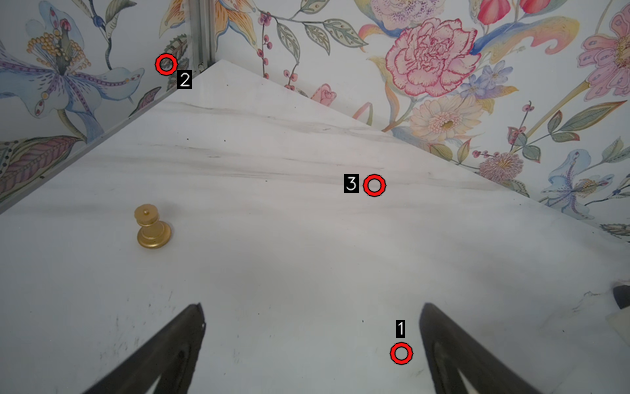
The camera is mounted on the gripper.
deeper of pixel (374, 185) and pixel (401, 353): pixel (374, 185)
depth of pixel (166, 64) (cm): 42
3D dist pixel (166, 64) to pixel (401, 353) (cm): 57
